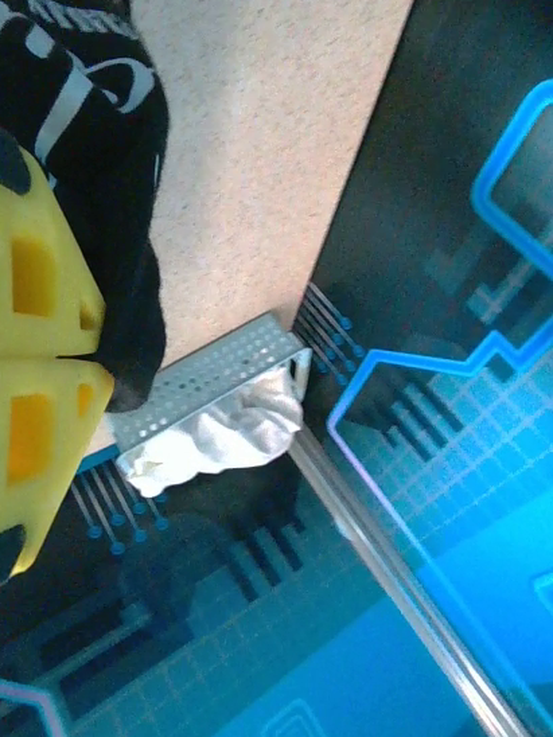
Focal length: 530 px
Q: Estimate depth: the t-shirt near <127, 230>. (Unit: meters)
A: 0.096
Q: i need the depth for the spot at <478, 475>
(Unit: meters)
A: 0.636
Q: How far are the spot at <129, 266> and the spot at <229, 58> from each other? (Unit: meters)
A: 0.379
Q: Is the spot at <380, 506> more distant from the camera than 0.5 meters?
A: Yep
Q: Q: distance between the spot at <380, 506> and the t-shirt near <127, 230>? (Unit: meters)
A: 0.802
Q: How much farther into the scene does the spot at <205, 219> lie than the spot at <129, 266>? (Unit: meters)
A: 0.436
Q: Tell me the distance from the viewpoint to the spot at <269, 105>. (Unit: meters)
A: 0.458
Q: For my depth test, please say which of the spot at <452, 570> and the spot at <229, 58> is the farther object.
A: spot at <452, 570>
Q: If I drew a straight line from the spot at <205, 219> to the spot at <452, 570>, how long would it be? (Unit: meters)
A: 0.583
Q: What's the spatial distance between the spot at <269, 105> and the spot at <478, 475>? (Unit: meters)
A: 0.476
